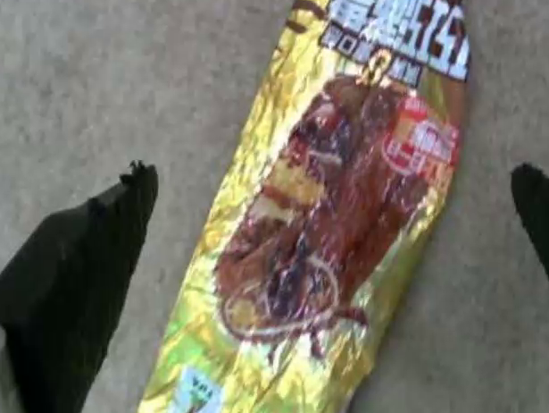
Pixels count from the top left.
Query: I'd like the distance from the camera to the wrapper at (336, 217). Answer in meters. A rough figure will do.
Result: 0.15 m
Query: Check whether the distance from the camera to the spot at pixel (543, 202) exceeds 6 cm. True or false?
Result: true
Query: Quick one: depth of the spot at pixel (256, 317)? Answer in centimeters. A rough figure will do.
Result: 16 cm
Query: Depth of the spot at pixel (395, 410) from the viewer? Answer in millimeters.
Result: 153 mm
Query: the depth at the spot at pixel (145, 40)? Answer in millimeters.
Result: 201 mm
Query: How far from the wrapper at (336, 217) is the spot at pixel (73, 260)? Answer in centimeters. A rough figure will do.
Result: 9 cm
